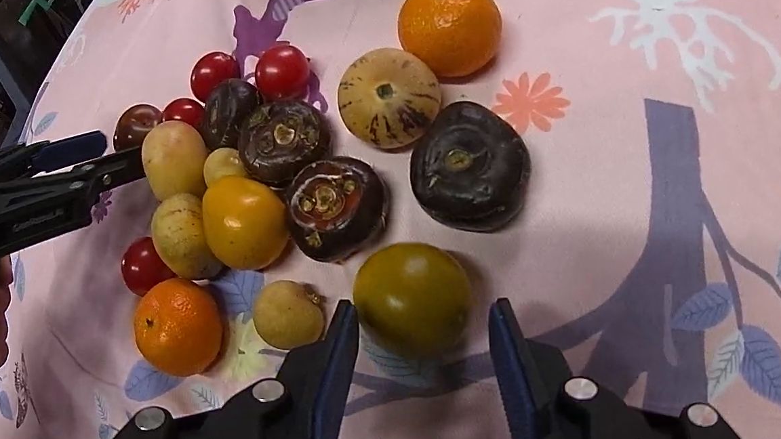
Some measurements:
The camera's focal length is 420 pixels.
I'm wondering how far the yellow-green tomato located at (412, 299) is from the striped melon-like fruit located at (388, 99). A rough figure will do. Approximately 3 inches.
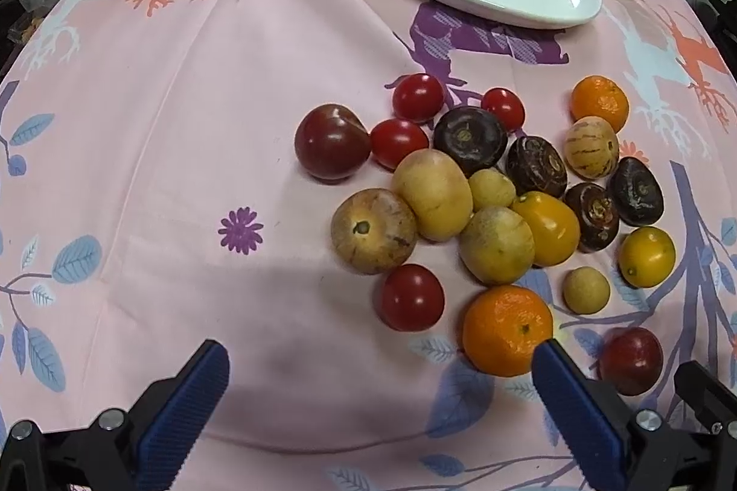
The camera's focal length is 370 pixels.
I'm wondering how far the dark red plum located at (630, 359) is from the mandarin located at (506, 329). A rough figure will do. Approximately 3 inches.
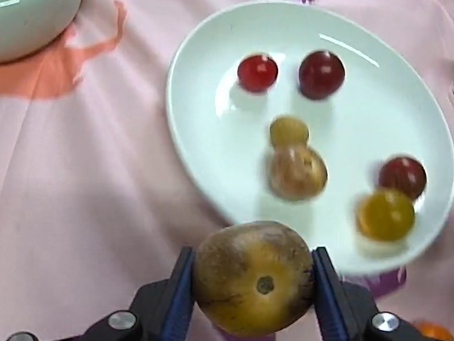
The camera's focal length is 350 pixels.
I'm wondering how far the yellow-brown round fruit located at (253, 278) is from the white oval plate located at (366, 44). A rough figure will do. Approximately 12 inches.
